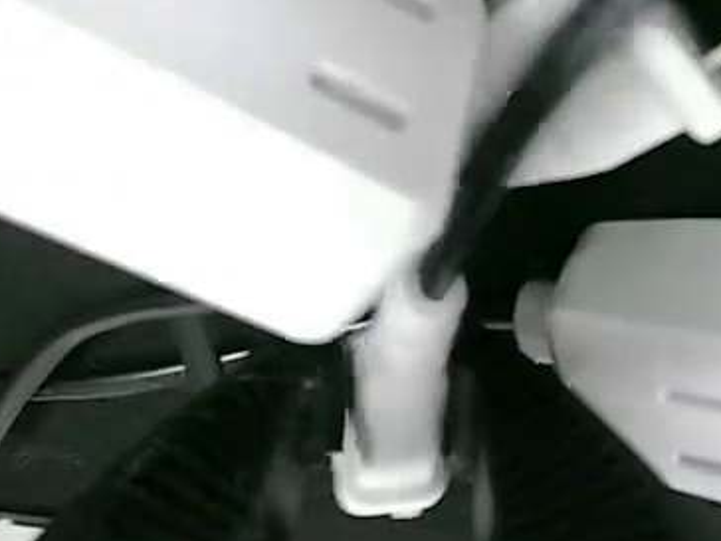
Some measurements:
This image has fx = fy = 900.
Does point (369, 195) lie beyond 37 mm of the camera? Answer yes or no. Yes.
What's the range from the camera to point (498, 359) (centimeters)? 11.7 cm from the camera.
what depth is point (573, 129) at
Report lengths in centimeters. Somewhere near 8.6 cm.
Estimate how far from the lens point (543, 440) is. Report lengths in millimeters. It's roughly 102 mm from the lens.
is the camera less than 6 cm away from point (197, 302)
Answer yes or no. No.
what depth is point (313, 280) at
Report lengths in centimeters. The depth is 7.0 cm.
